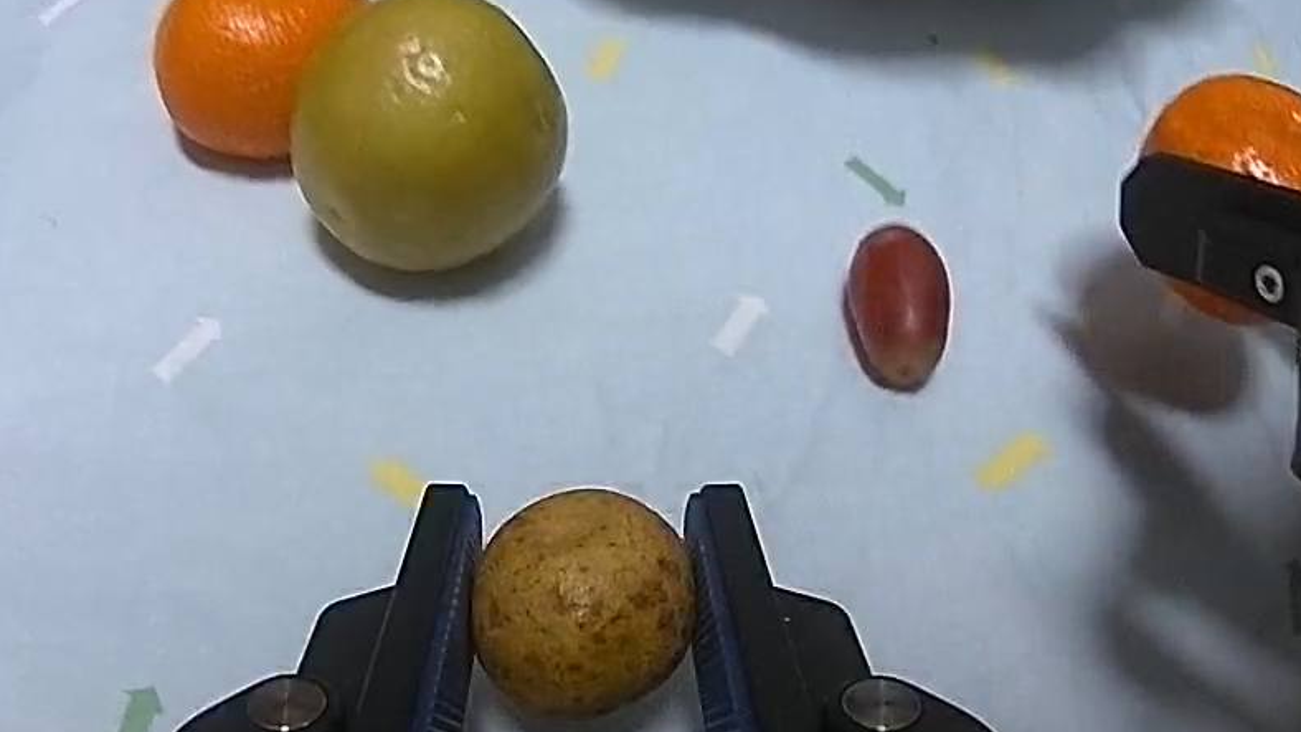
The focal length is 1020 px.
Query: If every pixel's x were replaced by width minus x, which side would the red oblong grape at (900, 308) land on, right or left?
Result: left
Query: Taking horizontal pixel position as a number rising toward the right, does the mandarin at (1247, 142) score lower than the red oblong grape at (900, 308)?
Result: no
Query: With one ping from a sonar on the camera, would it pick up the echo off the larger green citrus fruit at (430, 126) after the one off the small speckled yellow-brown fruit at (581, 605)?
Result: yes
Query: Compared with the small speckled yellow-brown fruit at (581, 605), does the larger green citrus fruit at (430, 126) need the focus ring turned more toward infinity?
Result: yes
Query: Reading the photo as a north-up map, which of the mandarin at (1247, 142) or the small speckled yellow-brown fruit at (581, 605) would you reach first when walking in from its northern edge?
Result: the mandarin
Query: Imagine showing someone this image flipped left-to-right; which object would they see farther left, the small speckled yellow-brown fruit at (581, 605) or the mandarin at (1247, 142)?
Result: the mandarin
